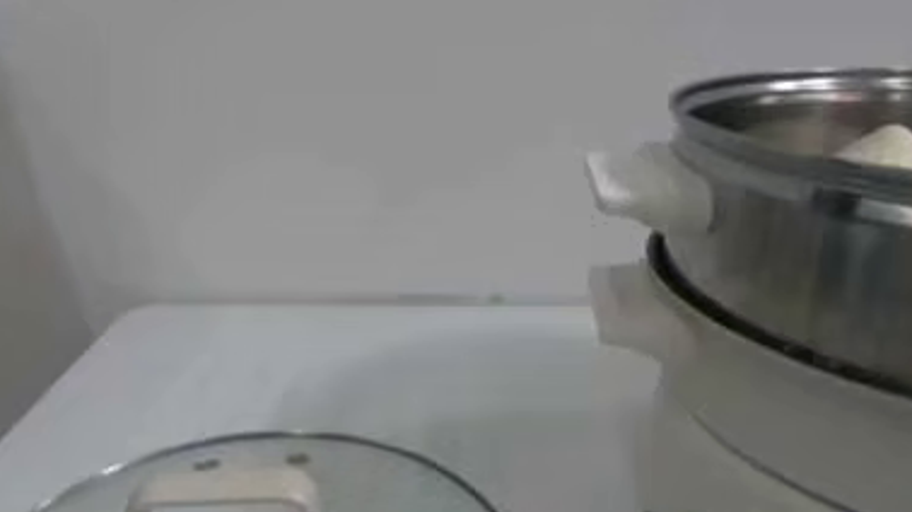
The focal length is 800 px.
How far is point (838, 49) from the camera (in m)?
0.604
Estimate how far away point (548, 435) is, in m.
0.513
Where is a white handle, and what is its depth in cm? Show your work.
Position in the image: (647, 189)
Endpoints: (592, 188), (708, 188)
Size in the image = 708 − 592 = 116 px
Actual size ≈ 4.7 cm
Distance from the camera = focal length × actual size / size in the image = 800 × 4.7 / 116 = 32.4 cm
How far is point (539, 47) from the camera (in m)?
0.613
